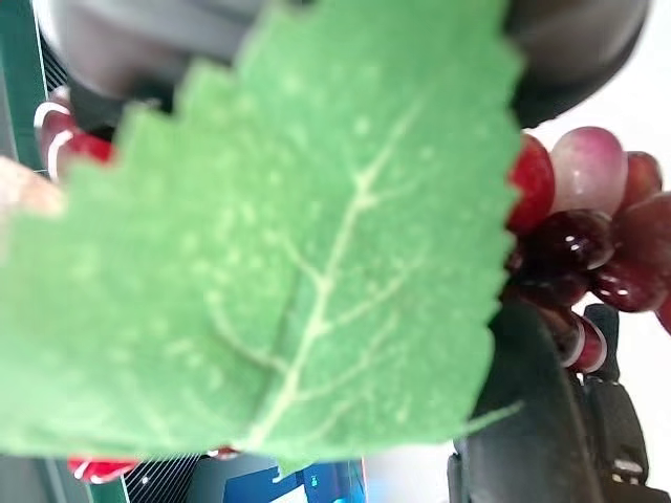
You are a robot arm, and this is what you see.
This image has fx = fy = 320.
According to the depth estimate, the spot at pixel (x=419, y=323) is 7.1 centimeters from the camera.
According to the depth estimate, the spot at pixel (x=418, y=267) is 6.8 centimeters from the camera.
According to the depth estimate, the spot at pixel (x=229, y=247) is 6.2 centimeters from the camera.
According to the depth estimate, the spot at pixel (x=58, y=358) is 5.6 centimeters from the camera.
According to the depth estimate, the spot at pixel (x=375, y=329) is 7.1 centimeters from the camera.
